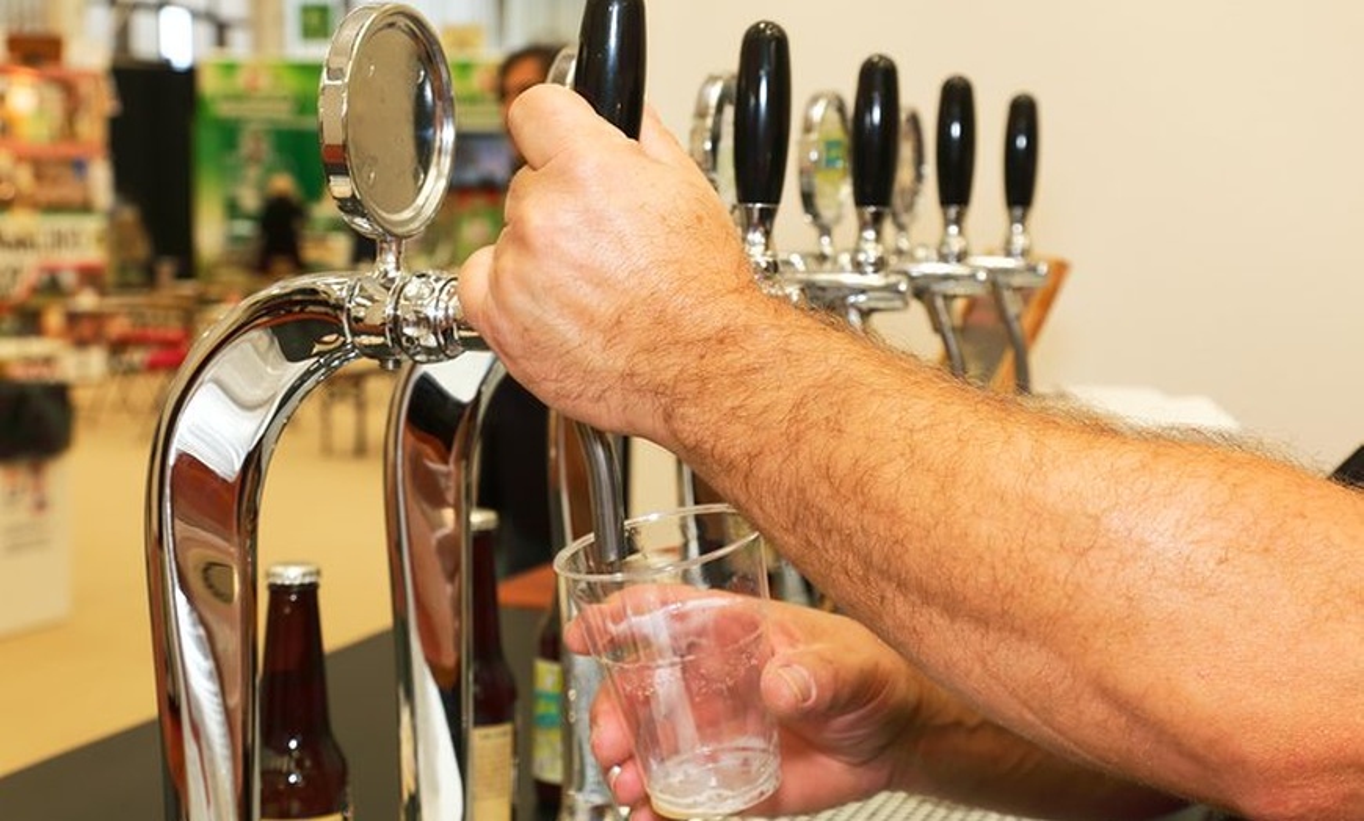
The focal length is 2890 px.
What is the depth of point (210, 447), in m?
1.41
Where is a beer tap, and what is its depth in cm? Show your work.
Pixel: (1016, 238)
Opposite edges: (1016, 389), (1019, 94)
Size in pixels = √((1019 - 1016)² + (389 - 94)²) = 295 px
True size ≈ 22.0 cm
Distance = focal length · true size / size in pixels = 2890 · 22.0 / 295 = 215.5 cm
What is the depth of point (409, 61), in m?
1.41
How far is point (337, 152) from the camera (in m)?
1.36
